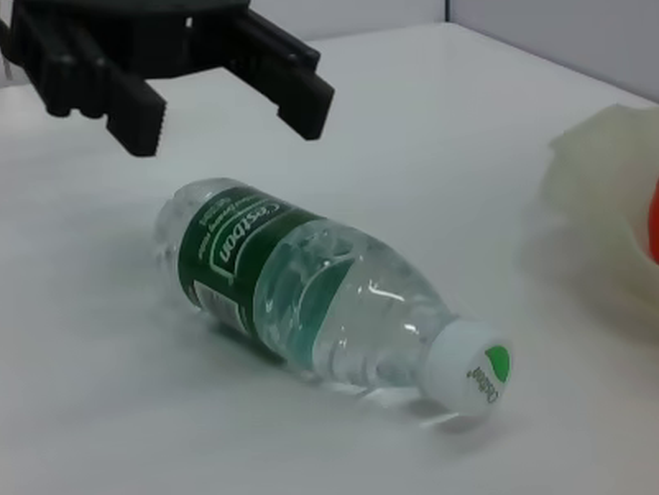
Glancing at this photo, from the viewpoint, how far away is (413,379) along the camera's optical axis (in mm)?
354

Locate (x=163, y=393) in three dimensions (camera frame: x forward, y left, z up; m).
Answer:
(0.402, 0.067, -0.059)

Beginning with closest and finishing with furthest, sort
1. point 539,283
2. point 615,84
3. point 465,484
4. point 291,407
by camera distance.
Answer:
1. point 465,484
2. point 291,407
3. point 539,283
4. point 615,84

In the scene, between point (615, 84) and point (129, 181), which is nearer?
point (129, 181)

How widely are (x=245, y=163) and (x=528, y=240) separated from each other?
204mm

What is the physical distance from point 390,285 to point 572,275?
0.475 feet

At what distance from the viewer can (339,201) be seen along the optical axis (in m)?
0.571

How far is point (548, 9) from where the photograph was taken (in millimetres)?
790

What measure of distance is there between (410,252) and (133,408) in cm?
17.6

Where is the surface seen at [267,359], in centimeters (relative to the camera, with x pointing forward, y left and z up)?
(42.1, 2.7, -4.8)

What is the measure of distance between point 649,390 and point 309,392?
13.2 centimetres

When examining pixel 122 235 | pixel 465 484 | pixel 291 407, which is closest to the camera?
pixel 465 484

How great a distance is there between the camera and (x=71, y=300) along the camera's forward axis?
47.8 centimetres

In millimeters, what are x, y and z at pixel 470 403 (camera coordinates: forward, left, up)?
(345, -49, -54)

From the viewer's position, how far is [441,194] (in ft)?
1.883

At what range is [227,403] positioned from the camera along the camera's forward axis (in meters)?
0.392

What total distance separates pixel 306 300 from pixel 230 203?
7.2cm

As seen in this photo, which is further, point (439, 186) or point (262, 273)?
point (439, 186)

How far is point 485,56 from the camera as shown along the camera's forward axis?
2.713 feet

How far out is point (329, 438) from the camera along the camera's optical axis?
369mm

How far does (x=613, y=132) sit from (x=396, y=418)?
205 millimetres

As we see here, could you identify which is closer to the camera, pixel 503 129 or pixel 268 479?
pixel 268 479

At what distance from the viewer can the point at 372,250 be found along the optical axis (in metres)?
0.379
